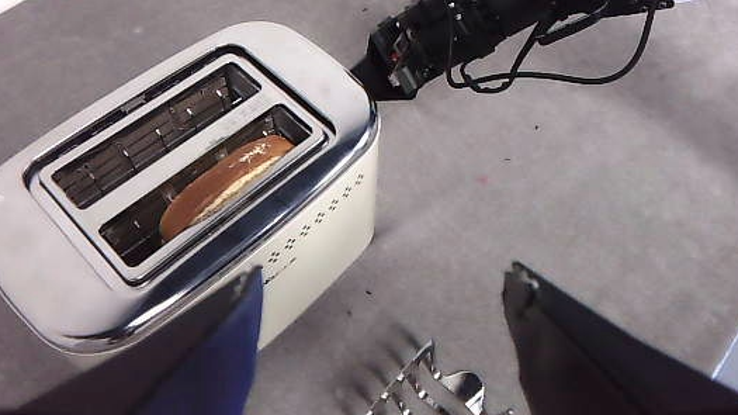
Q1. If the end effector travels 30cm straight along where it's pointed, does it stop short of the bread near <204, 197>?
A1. no

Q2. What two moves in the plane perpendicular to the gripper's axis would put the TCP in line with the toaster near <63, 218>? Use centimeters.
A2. left 19cm and down 10cm

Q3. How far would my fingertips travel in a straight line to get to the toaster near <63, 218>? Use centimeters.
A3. 31cm

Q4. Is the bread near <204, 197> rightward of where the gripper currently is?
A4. no

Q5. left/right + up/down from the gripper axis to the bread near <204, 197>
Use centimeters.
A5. left 11cm and down 9cm

